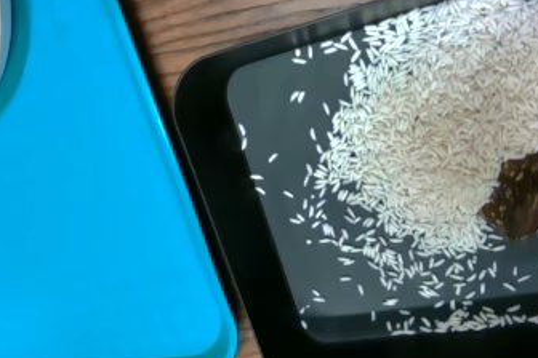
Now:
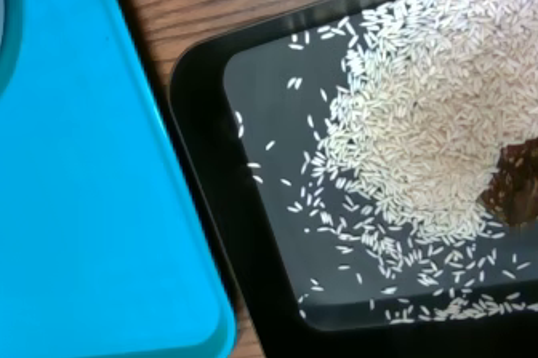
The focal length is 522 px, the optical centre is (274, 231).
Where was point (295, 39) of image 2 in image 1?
[298, 53]
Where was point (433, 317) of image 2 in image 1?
[434, 329]
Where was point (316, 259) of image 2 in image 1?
[317, 271]
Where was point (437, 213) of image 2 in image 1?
[438, 226]
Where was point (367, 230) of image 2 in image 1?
[368, 242]
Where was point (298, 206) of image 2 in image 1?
[300, 218]
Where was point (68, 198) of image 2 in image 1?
[71, 209]
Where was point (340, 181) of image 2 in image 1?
[342, 193]
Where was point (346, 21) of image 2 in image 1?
[349, 36]
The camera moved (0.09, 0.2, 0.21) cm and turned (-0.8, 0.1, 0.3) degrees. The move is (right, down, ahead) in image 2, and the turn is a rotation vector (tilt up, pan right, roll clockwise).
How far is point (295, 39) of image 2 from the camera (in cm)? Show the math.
Match in image 1: (298, 53)
Lens distortion: small
Corrected for the turn = (298, 53) rotated by (0.8, -0.1, -0.3) degrees = (296, 45)
Shift in y = 45 − 39 = 6 px, too small to triangulate
Depth ≈ 24.1 cm
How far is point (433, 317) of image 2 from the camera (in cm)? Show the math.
Match in image 1: (434, 329)
Lens distortion: small
Corrected for the turn = (434, 329) rotated by (0.8, -0.1, -0.3) degrees = (433, 321)
Shift in y = 321 − 317 = 4 px, too small to triangulate
Depth ≈ 28.6 cm
